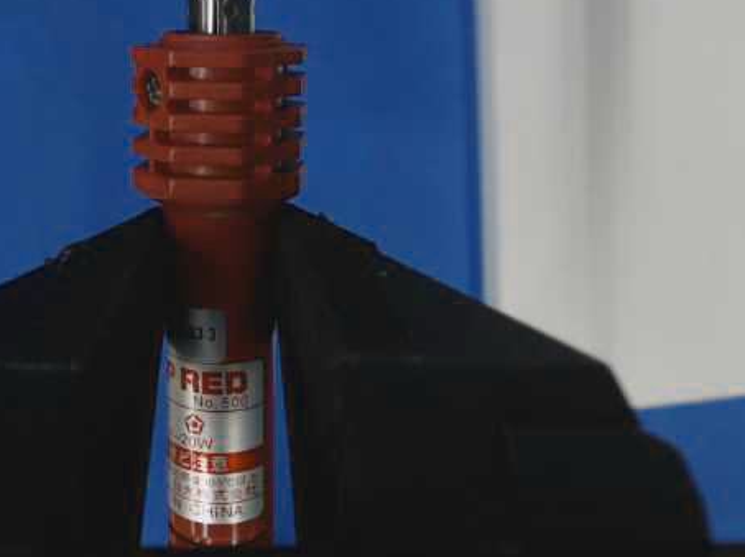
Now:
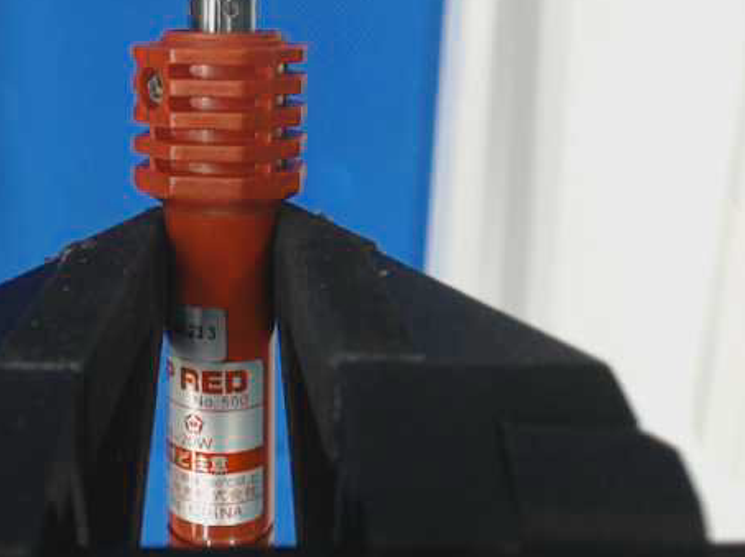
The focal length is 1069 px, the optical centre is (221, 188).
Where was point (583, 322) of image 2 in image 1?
out of view
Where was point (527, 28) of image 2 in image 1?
out of view
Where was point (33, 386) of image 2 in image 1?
on the gripper
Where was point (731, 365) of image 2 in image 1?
out of view
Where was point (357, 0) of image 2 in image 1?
out of view
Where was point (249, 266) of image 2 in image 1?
moved
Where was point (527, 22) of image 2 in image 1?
out of view
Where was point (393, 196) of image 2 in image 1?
out of view
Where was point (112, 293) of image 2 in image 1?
on the gripper
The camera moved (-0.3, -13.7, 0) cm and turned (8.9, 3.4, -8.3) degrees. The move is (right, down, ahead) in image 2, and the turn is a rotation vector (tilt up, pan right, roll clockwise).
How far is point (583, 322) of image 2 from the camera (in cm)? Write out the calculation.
Match in image 1: out of view, so can't triangulate
Depth by eye ~ 30.7 cm
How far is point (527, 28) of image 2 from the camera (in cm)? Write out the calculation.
Match in image 1: out of view, so can't triangulate
Depth by eye ~ 28.9 cm
